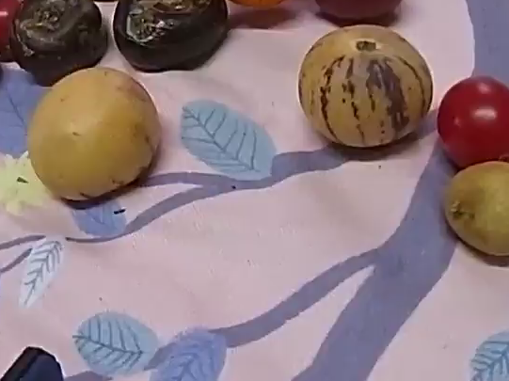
(1) Calling sorted(objects, key=lambda o: o.y) on pixel coordinates with y pointing down, which is first, the small tan fruit at pixel (493,205) or the striped melon-like fruit at pixel (362,82)?
Solution: The striped melon-like fruit
(2) When swapping the striped melon-like fruit at pixel (362,82) and the red tomato at pixel (483,120), which object travels toward the right of the frame: the striped melon-like fruit at pixel (362,82) or the red tomato at pixel (483,120)?
Solution: The striped melon-like fruit
(3) Suppose I rotate this shot 90° counterclockwise to make it portrait. Will the small tan fruit at pixel (493,205) sit lower or higher in the frame than the striped melon-like fruit at pixel (362,82)?
Solution: Higher
